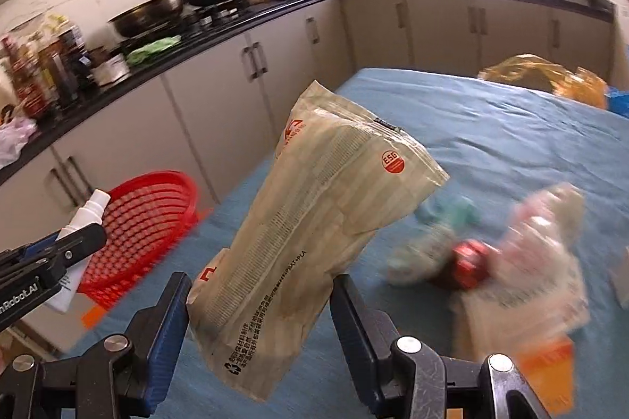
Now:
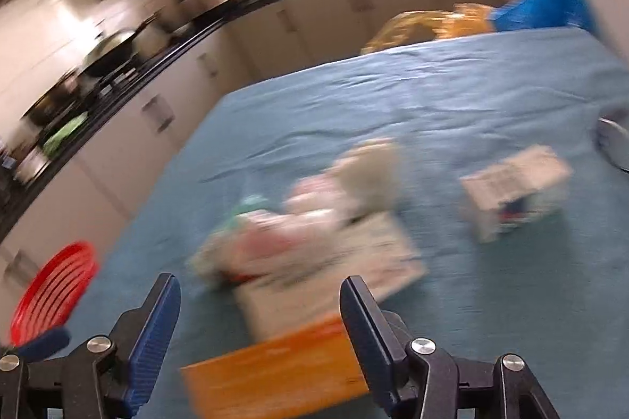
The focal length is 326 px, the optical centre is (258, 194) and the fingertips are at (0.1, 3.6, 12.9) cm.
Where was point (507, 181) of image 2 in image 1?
out of view
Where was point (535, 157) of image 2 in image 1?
out of view
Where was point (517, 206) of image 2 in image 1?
out of view
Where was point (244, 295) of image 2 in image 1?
[468, 303]
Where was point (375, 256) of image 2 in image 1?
[566, 293]
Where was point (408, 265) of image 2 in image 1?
[582, 309]
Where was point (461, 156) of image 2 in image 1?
[606, 224]
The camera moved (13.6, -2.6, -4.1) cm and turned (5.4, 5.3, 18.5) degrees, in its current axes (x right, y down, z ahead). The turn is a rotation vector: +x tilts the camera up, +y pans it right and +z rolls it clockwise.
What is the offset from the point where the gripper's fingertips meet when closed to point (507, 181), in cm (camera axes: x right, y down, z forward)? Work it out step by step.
In image 1: out of view, so can't triangulate
Depth by eye ≈ 16.8 cm
Right of the camera ≈ 16.4 cm
Down from the camera ≈ -0.9 cm
Offset = (right, down, depth) − fingertips = (16.4, -0.9, 16.8) − (0.1, 3.6, 12.9) = (16.3, -4.5, 3.9) cm
Between the fingers? no
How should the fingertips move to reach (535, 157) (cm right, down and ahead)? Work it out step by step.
In image 1: out of view, so can't triangulate
Depth by eye ≈ 16.6 cm
Right of the camera ≈ 19.5 cm
Down from the camera ≈ -2.7 cm
Offset = (right, down, depth) − fingertips = (19.5, -2.7, 16.6) − (0.1, 3.6, 12.9) = (19.4, -6.3, 3.7) cm
Between the fingers? no
